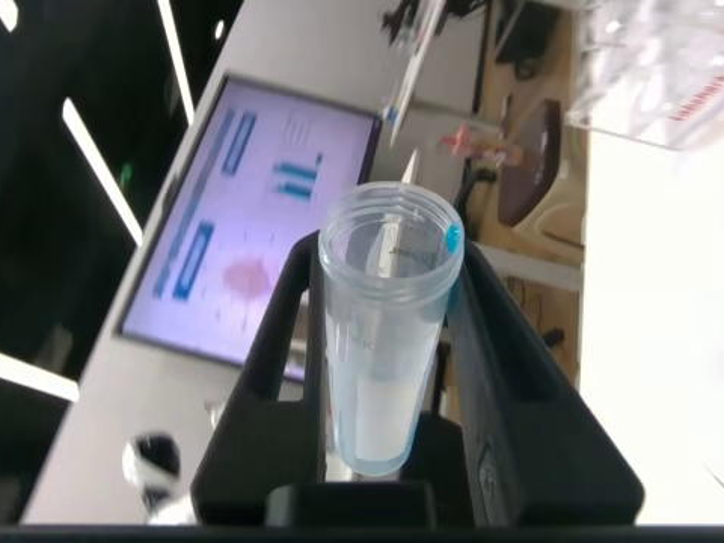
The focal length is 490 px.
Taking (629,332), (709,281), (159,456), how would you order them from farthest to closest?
(159,456) > (629,332) > (709,281)

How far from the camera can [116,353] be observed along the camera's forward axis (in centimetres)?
292.9

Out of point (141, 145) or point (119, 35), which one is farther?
point (141, 145)

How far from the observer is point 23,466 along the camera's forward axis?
360.4 cm

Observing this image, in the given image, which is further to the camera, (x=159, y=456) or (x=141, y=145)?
(x=141, y=145)

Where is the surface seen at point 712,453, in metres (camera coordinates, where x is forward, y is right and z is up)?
(0.227, 0.160, -0.083)

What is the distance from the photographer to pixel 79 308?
4.026 metres

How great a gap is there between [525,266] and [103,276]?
380.3 cm

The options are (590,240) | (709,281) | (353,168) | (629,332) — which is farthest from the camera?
(353,168)

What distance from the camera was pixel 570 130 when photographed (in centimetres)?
118.2

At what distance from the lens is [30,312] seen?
12.302 feet

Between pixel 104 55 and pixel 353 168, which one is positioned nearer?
pixel 353 168

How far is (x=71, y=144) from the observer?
3.783 meters

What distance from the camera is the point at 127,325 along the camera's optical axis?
2.793 metres

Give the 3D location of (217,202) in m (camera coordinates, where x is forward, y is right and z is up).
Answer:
(3.032, -0.910, 0.433)

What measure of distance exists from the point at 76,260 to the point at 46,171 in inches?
30.10

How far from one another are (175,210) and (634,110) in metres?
3.067

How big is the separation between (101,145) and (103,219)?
2.070 feet

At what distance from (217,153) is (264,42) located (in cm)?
108.0

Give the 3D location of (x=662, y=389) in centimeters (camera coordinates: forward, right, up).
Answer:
(26.6, 16.1, -6.4)

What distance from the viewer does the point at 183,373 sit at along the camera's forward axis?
2.877 meters

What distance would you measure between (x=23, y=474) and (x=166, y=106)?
3.334 metres

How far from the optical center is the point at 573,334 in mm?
1731
